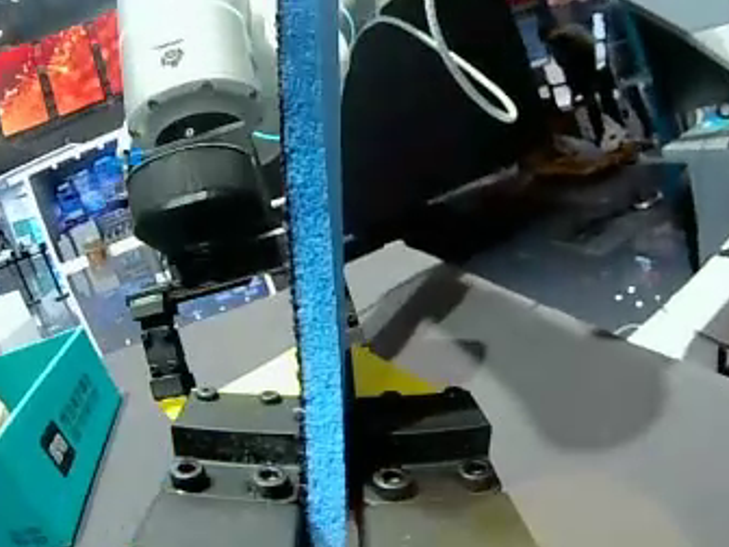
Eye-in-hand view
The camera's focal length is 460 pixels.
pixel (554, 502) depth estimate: 0.293 m
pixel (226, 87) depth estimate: 0.254 m
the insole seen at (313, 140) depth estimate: 0.062 m
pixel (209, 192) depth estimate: 0.192 m
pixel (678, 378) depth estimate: 0.338 m
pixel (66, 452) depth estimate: 0.437 m
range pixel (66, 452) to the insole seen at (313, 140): 0.564 m
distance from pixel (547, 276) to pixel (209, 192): 2.219 m
